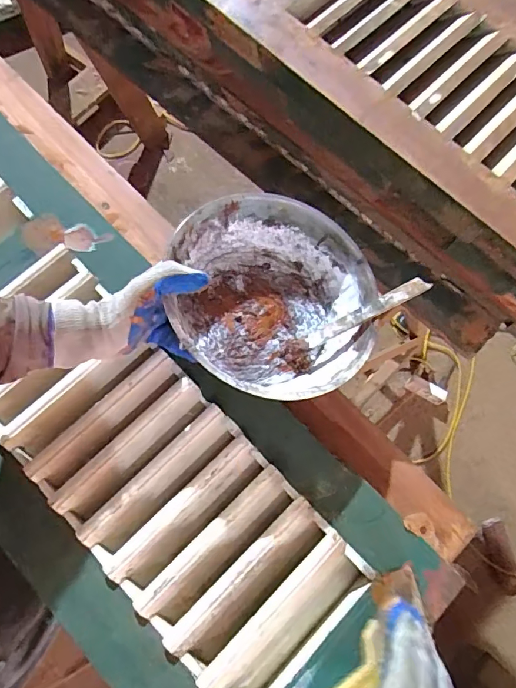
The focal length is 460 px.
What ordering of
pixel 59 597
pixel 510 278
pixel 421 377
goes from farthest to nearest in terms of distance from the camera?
pixel 421 377
pixel 510 278
pixel 59 597

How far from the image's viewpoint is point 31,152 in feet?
1.759

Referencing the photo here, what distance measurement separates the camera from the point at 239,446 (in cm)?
45.0

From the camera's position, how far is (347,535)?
1.448ft

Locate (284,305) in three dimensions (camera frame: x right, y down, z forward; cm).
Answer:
(2.9, -4.2, 49.4)

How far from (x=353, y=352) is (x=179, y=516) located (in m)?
0.229

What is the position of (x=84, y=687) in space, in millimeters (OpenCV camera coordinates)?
(-391, 774, 1047)

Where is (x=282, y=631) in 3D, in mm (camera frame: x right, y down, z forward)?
(22, 263, 426)

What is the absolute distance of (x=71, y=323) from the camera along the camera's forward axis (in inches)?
15.02

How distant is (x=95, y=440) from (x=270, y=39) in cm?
48.8

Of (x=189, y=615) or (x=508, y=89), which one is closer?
(x=189, y=615)

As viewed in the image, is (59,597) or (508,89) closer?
(59,597)

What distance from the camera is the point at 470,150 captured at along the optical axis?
0.499 meters

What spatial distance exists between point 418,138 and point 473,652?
1137mm

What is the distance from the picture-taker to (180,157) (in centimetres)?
144.9

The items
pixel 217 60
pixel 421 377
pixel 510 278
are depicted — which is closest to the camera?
pixel 510 278

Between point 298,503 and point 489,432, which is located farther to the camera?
point 489,432

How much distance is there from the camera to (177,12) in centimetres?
61.0

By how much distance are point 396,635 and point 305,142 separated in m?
0.541

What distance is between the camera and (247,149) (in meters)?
0.654

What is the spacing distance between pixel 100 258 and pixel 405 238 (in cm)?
38.0

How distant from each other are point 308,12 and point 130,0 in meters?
0.283

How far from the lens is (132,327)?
15.47 inches
